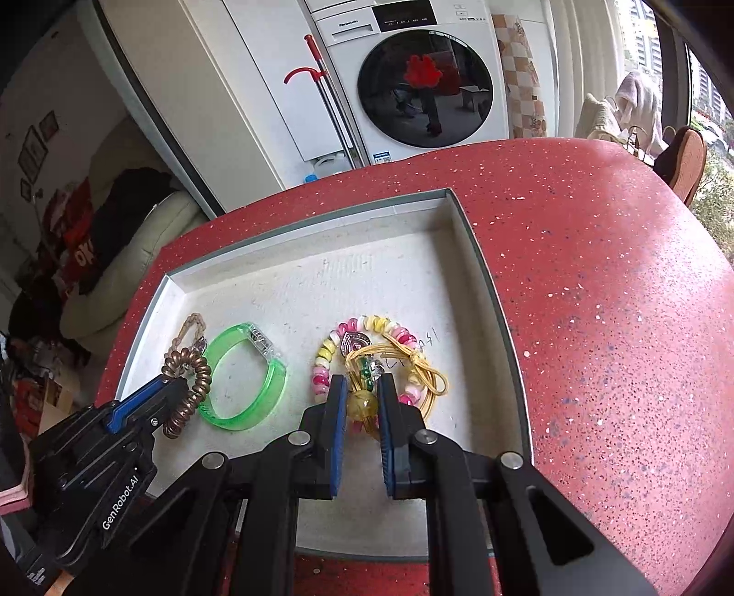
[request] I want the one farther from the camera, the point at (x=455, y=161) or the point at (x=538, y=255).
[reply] the point at (x=455, y=161)
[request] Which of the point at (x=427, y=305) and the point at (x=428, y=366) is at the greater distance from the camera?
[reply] the point at (x=427, y=305)
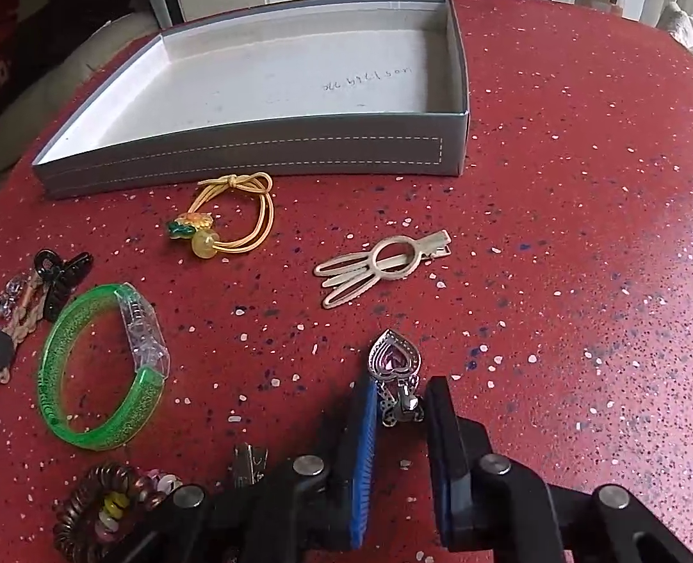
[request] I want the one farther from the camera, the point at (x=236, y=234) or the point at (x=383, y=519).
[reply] the point at (x=236, y=234)
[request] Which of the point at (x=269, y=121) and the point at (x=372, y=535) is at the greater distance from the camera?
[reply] the point at (x=269, y=121)
